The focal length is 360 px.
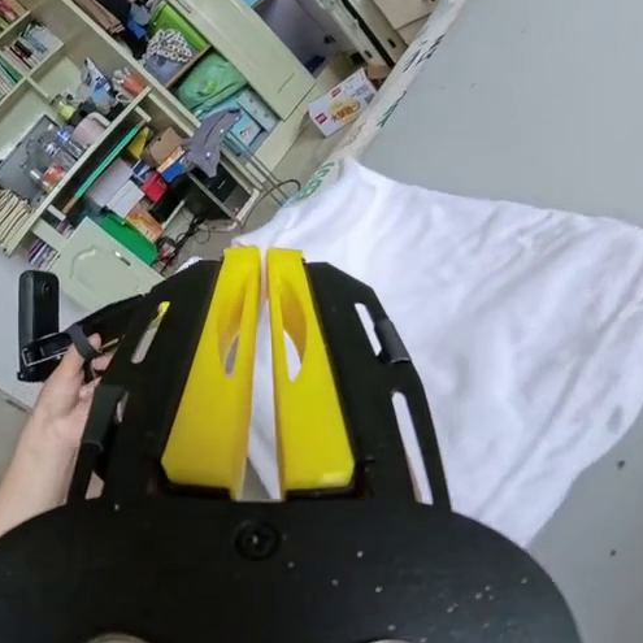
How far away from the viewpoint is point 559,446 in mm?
216

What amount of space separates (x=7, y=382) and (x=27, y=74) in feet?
8.534

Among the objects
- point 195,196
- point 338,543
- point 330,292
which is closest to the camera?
point 338,543

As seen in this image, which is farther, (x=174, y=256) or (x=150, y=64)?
(x=174, y=256)

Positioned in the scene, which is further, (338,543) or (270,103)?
(270,103)

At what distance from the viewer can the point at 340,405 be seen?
7.6cm

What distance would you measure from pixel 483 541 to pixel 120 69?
2.926m

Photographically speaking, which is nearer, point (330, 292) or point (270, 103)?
point (330, 292)

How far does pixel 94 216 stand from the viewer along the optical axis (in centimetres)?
222.1

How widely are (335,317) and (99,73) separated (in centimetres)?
310.7

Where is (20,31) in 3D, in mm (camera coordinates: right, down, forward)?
(-2317, -2200, 1572)

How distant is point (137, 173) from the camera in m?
2.418

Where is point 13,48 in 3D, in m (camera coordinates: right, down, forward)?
(-2.342, -2.036, 1.592)

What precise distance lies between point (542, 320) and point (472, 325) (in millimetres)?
60

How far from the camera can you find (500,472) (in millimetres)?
233

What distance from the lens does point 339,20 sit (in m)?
1.882

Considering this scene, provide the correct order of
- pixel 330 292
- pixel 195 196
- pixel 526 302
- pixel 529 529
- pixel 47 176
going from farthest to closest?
pixel 195 196, pixel 47 176, pixel 526 302, pixel 529 529, pixel 330 292

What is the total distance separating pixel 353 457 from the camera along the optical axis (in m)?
0.069

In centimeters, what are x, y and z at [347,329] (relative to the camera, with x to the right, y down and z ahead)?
(0.6, 0.2, 9.0)

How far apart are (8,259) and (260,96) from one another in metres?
2.469

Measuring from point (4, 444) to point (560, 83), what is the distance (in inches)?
137.51

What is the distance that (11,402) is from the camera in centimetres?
243.5

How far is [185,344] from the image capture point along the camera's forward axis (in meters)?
0.081
